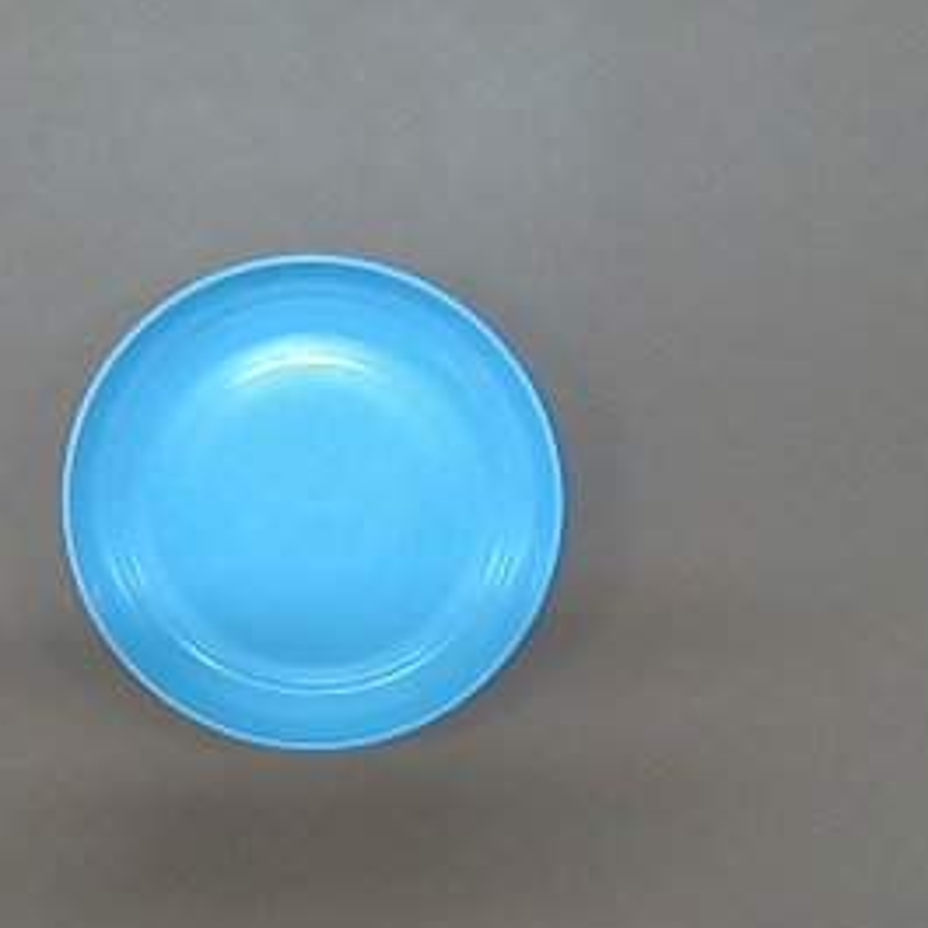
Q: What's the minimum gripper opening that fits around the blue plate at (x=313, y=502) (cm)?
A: It measures about 19.9 centimeters.
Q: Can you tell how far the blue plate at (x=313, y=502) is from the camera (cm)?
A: It's roughly 55.2 centimeters from the lens.
